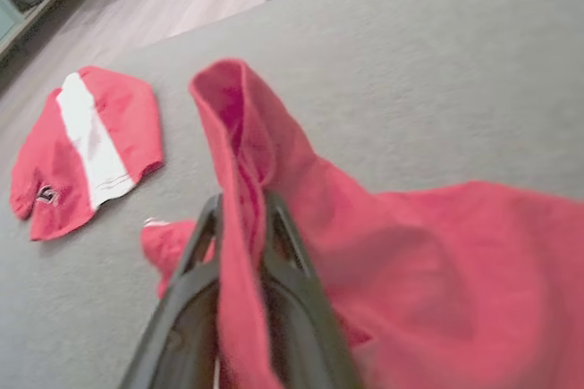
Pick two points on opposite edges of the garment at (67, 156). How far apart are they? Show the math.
Actual size ~ 18.1 cm
Edge pixels: (10, 198), (152, 94)
Size in the image = sqrt((152 - 10)**2 + (198 - 94)**2) = 176 px
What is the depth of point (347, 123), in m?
0.281
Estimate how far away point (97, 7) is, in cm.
233.4
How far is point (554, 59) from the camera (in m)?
0.235
